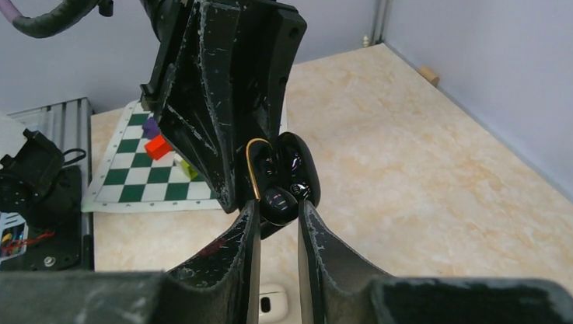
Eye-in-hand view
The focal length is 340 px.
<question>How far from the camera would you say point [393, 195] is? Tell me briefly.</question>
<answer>Estimated at 53.9 cm.</answer>
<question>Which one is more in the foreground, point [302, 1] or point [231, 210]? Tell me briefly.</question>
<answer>Point [231, 210] sits closer.</answer>
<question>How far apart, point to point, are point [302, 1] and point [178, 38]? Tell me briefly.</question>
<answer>Somewhere around 65.0 cm.</answer>
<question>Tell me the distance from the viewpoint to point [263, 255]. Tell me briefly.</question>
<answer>Depth: 47.8 cm.</answer>
